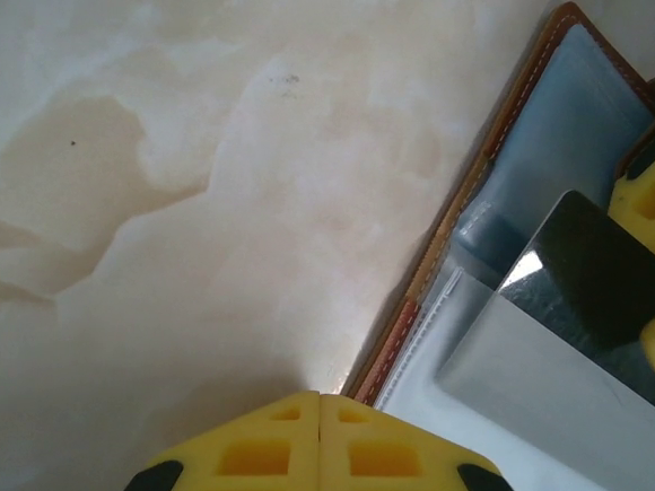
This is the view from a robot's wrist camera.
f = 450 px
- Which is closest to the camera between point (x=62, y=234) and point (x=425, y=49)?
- Should be point (x=62, y=234).
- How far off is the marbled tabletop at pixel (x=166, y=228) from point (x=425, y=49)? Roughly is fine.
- About 3 in, straight-line.
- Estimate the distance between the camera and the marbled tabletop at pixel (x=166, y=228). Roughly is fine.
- The marbled tabletop at pixel (x=166, y=228) sits about 3 in away.
